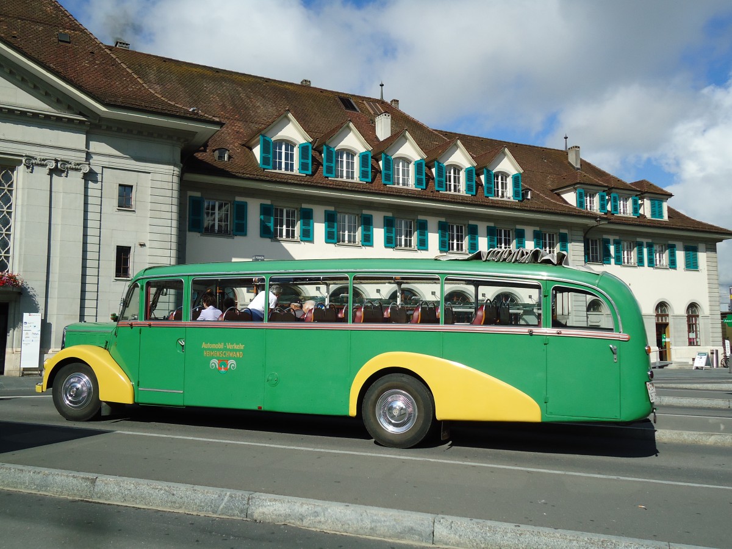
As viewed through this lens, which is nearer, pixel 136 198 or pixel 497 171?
pixel 136 198

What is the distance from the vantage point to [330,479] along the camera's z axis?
6746 mm

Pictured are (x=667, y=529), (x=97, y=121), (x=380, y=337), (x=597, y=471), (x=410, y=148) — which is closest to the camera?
(x=667, y=529)

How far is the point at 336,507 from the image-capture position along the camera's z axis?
17.3 ft

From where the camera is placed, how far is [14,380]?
20.5 m

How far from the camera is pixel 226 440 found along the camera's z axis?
9.16 metres

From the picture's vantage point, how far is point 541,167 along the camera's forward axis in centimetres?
4203

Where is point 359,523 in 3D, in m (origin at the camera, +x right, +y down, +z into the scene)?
(-0.05, 1.91, 5.18)

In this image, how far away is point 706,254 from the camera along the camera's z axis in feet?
137

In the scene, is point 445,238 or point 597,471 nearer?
point 597,471

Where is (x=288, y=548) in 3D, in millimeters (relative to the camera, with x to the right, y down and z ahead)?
(-559, 1968, 4852)

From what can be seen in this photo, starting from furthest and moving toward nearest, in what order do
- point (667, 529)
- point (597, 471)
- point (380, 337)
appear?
point (380, 337) → point (597, 471) → point (667, 529)

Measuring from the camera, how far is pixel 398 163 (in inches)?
1281

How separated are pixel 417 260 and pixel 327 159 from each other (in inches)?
859

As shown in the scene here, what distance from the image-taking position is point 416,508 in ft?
18.7

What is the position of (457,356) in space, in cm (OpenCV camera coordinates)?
(119, 106, 874)

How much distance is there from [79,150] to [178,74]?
438 inches

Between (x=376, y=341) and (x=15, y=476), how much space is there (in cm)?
453

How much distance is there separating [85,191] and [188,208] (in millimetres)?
4364

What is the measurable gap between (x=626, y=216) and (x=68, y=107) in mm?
30500

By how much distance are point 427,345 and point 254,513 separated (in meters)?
3.94

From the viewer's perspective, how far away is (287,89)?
3684 centimetres
